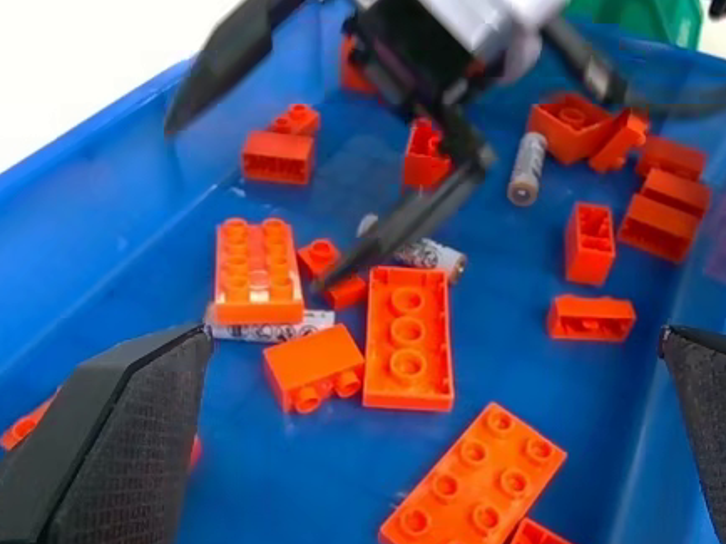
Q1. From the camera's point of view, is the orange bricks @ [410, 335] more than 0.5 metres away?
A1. No.

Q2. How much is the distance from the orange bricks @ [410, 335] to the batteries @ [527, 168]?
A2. 0.111 metres.

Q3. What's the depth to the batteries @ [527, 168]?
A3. 0.295 metres.

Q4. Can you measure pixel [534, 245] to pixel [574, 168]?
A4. 0.064 metres.

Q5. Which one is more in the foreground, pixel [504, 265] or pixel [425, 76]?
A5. Pixel [425, 76].

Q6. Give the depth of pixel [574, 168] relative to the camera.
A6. 0.319 metres.

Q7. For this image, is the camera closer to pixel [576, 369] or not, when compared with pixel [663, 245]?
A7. Yes.

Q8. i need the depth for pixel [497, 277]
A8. 0.263 metres.

